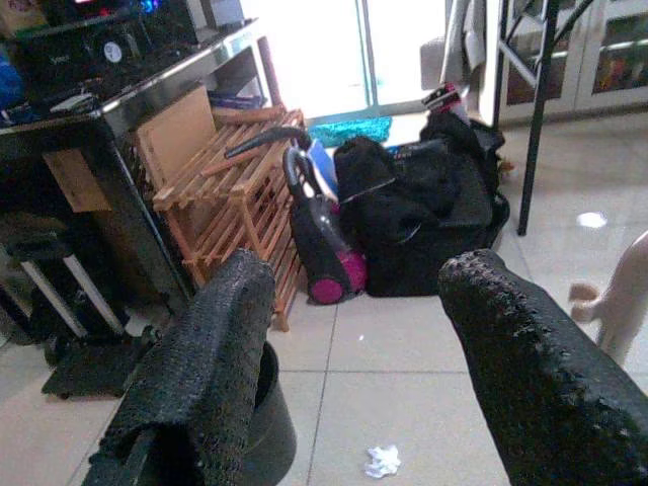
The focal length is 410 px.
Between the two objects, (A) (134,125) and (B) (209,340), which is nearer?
(B) (209,340)

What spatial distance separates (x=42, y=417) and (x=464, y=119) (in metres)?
1.447

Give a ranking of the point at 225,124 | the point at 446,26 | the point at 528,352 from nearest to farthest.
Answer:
the point at 528,352 → the point at 225,124 → the point at 446,26

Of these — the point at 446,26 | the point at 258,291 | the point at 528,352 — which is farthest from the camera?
the point at 446,26

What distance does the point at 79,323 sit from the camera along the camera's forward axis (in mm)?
1073

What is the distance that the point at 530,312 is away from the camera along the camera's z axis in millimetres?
70

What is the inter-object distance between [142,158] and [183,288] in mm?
328

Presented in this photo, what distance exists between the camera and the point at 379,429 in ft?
2.779

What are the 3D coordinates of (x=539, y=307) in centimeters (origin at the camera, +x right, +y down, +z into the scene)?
(3.7, 1.2, 7.1)

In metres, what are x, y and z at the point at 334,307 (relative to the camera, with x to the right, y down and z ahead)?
(0.026, 0.193, 1.148)

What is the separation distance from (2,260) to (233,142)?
28.94 inches

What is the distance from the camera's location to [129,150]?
876 millimetres

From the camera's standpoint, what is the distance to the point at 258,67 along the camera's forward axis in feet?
6.031

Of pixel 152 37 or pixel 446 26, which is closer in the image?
pixel 152 37

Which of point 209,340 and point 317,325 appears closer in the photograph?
point 209,340

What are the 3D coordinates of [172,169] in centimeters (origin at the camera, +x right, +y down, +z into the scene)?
(-38.4, -17.3, 103.0)

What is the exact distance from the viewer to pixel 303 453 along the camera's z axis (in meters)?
0.846

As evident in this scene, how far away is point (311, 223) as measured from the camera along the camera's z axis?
1062 millimetres

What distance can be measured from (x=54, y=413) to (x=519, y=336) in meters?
1.252

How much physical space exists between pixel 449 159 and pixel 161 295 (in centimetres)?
88.1

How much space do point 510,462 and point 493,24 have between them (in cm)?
193.5

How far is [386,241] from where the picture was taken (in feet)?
3.301

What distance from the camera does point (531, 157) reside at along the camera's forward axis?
3.494 ft
